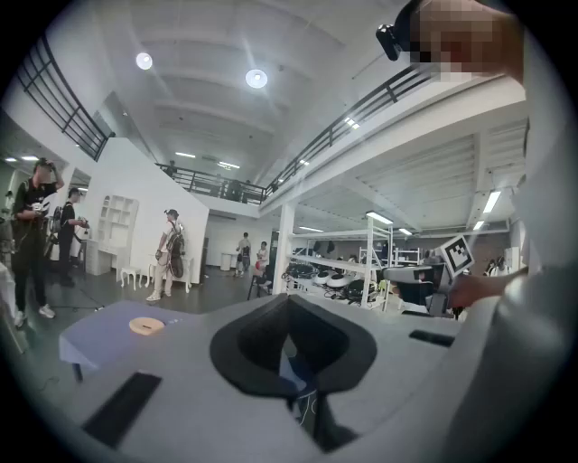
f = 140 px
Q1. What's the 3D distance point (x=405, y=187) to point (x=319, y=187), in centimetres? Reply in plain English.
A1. About 182 cm apart.

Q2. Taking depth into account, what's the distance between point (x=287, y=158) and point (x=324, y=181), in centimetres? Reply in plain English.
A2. It comes to 433 cm.

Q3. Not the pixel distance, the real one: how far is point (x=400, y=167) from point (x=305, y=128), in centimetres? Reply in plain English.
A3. roughly 352 cm

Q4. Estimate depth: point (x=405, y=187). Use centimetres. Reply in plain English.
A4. Estimated at 216 cm.

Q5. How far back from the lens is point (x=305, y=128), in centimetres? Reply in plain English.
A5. Close to 398 cm.

